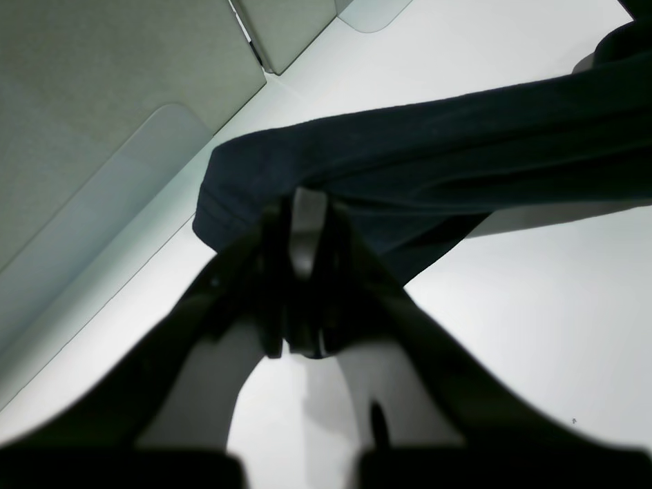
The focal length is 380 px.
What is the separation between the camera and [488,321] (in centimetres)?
37.6

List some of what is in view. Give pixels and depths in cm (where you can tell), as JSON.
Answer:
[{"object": "black t-shirt", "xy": [468, 155]}, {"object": "white table", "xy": [572, 327], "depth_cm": 36.1}]

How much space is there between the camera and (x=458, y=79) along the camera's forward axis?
42.4 cm

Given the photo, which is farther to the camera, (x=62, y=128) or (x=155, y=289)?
(x=155, y=289)

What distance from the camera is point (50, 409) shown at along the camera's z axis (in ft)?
1.547

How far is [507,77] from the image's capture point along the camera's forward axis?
412mm

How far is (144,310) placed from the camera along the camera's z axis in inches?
18.03

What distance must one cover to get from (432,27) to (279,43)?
0.177 metres

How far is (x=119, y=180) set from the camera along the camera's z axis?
42.0 centimetres

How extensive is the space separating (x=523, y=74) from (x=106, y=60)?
41.0 cm

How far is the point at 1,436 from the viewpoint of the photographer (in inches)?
19.12

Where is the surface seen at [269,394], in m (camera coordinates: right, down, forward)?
(-0.064, 0.169, 0.417)

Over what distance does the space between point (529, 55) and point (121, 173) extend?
46.1 centimetres

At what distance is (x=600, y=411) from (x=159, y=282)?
0.477 m

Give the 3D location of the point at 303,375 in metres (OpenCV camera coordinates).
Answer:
(-0.026, 0.144, 0.412)

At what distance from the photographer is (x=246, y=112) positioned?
0.479m
